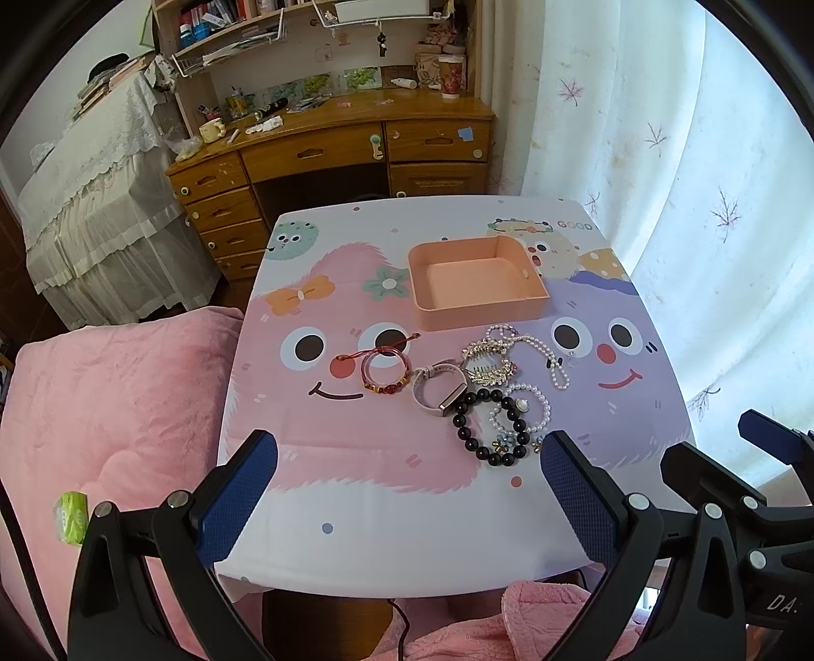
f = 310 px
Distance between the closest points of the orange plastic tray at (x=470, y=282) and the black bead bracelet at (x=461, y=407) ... 9.3 centimetres
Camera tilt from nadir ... 34°
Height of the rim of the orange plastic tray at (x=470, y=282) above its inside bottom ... 4.4 centimetres
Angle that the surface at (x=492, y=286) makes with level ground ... 1°
